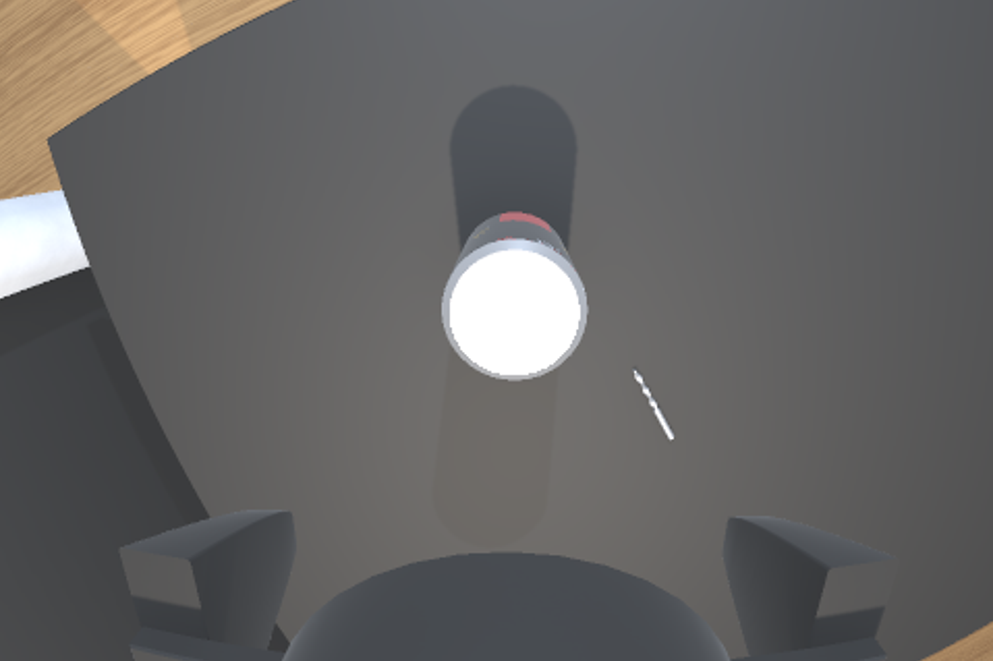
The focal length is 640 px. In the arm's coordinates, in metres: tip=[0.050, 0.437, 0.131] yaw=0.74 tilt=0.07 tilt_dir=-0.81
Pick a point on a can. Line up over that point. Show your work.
Can: pixel (515, 299)
Going straight down, the gripper lands at: (512, 327)
Error right in the image ≈ 0.001 m
Error up in the image ≈ 0.013 m
Image right, in the arm's axes = (cos(yaw), sin(yaw)) = (cos(0.74), sin(0.74)) = (0.738, 0.674)
Image up, in the arm's axes = (-sin(yaw), cos(yaw)) = (-0.674, 0.738)
Move = error right × image right + error up × image up = 0.001 × (0.738, 0.674) + 0.013 × (-0.674, 0.738) = (-0.008, 0.010) m
Goal = tip + move = (0.050, 0.437) + (-0.008, 0.010) = (0.042, 0.447) m
Length of the move = √((-0.008)² + 0.010²) = 0.013 m
Lined up to begin with (within 0.02 m)? 0.013 < 0.02, so yes
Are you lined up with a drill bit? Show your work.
Drill bit: pixel (654, 405)
Going straight down, the gripper lands at: (512, 327)
Error right in the image ≈ 0.097 m
Error up in the image ≈ -0.088 m
Image right, in the arm's axes = (cos(yaw), sin(yaw)) = (cos(0.74), sin(0.74)) = (0.738, 0.674)
Image up, in the arm's axes = (-sin(yaw), cos(yaw)) = (-0.674, 0.738)
Move = error right × image right + error up × image up = 0.097 × (0.738, 0.674) + (-0.088) × (-0.674, 0.738) = (0.131, 0.000) m
Goal = tip + move = (0.050, 0.437) + (0.131, 0.000) = (0.181, 0.437) m
Length of the move = √(0.131² + 0.000²) = 0.131 m
Lined up (within 0.02 m)? 0.131 ≥ 0.02, so no
